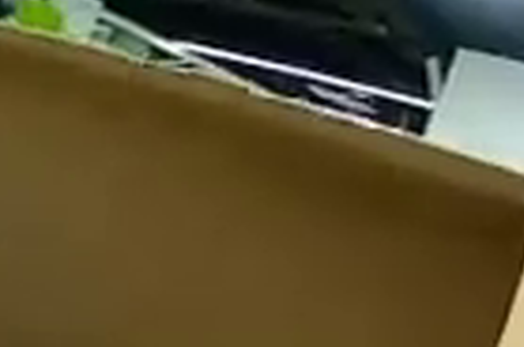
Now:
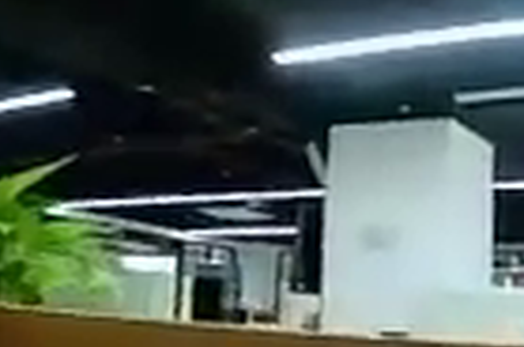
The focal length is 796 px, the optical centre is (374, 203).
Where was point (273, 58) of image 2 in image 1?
out of view
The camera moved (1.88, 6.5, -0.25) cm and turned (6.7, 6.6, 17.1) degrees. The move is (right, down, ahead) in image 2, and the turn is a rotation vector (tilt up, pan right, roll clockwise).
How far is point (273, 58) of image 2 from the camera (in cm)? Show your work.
Same point in image 1: out of view, so can't triangulate
Depth by eye: about 469.7 cm
